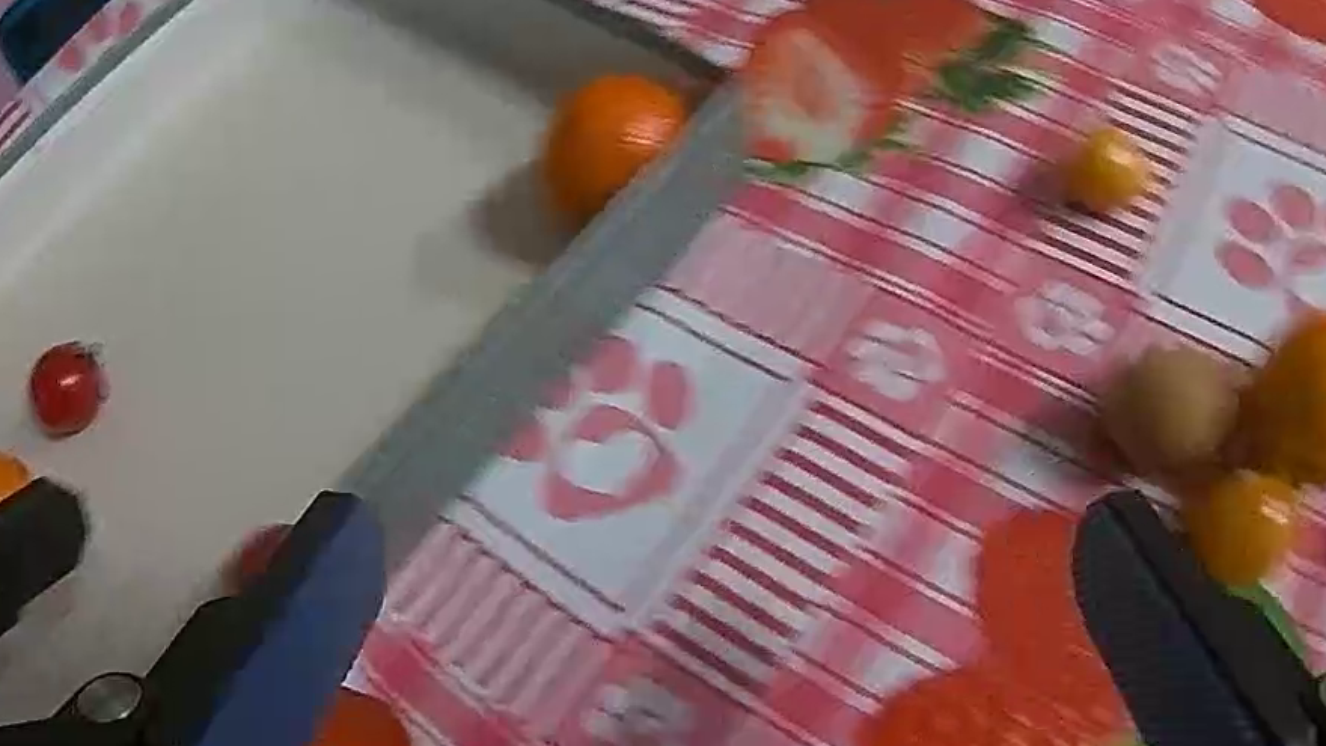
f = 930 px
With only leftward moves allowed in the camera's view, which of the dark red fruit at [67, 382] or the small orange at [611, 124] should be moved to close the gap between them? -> the small orange
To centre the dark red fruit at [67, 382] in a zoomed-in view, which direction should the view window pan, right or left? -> left
